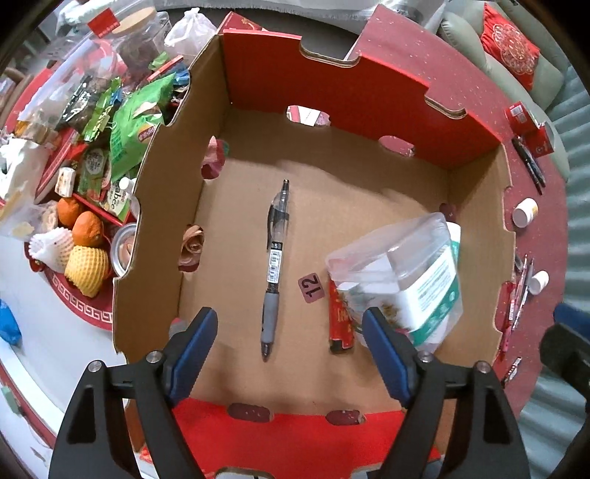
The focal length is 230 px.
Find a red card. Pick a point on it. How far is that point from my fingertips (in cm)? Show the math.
Where the fingertips would meet: at (289, 310), depth: about 13.1 cm
Red card: at (310, 285), depth: about 17.5 cm
Ahead = object depth - fingertip depth = 17.5 - 13.1 = 4.4 cm
Right of the fingertips: about 1.6 cm
Down from the fingertips: about -0.8 cm
Total distance = sqrt(ahead^2 + right^2 + down^2) = sqrt(4.4^2 + 1.6^2 + (-0.8)^2) = 4.7 cm
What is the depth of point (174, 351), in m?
0.07
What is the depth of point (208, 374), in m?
0.16
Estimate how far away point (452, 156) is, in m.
0.17
